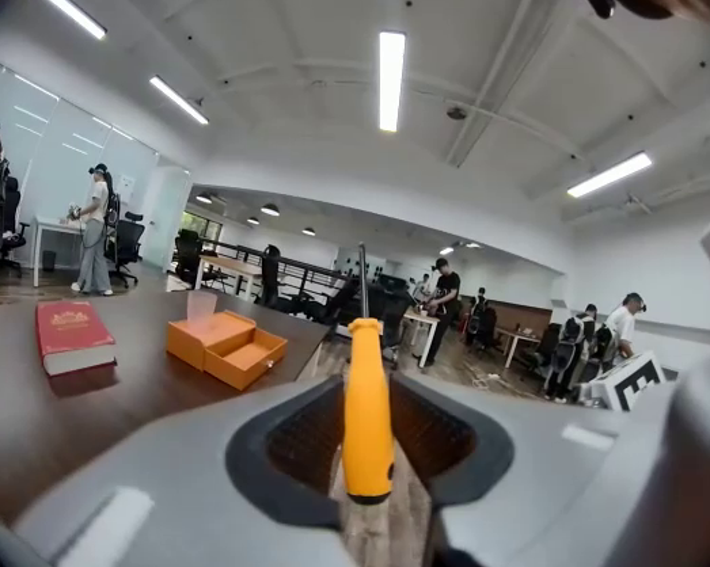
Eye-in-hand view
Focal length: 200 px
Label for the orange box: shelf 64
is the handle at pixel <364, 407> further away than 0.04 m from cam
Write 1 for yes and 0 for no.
1
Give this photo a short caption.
Robot gripper at work in a busy office
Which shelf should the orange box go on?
Shelf 64
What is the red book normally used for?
It is normally used for reading.
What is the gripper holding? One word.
Screwdriver
